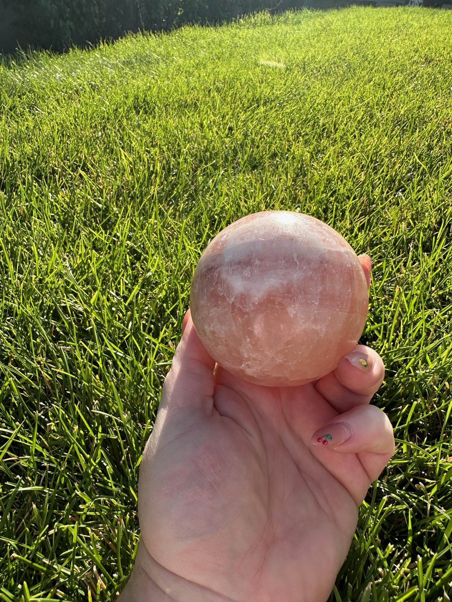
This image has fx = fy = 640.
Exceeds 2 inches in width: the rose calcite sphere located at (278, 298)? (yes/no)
Yes.
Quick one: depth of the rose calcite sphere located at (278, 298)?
0.263 meters.
